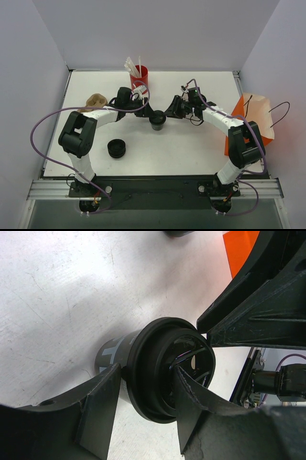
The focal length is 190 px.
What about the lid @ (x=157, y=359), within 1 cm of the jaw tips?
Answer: no
